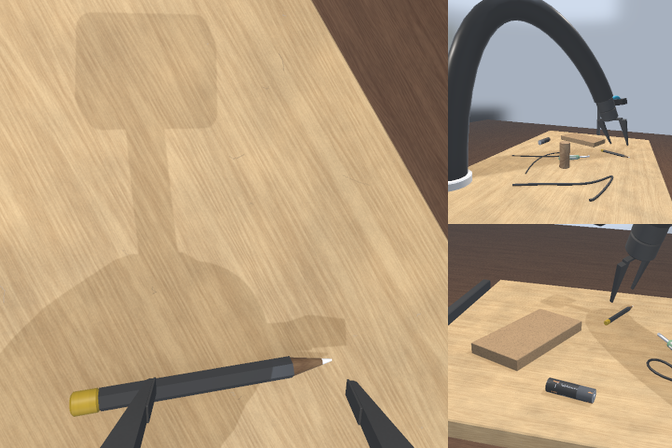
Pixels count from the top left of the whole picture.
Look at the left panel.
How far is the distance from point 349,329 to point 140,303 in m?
0.10

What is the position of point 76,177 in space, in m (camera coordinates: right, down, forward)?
(-0.067, -0.021, 0.180)

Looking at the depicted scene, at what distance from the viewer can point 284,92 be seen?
0.20m

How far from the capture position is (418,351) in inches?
7.67

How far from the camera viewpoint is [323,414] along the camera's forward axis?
0.605ft

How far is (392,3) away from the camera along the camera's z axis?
108.2 cm

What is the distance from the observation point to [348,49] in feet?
3.43

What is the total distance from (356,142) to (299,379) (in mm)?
121

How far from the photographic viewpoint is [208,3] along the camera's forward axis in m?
0.20

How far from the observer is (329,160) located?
0.20 m

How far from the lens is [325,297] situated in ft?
0.63

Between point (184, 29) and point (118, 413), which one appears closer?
point (118, 413)

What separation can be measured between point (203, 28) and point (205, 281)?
126 millimetres

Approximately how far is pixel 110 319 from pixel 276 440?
9.4cm

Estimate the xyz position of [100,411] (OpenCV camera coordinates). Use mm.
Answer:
(-54, 81, 170)

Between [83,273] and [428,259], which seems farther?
[428,259]

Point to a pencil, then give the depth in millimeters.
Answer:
(192, 383), 168 millimeters
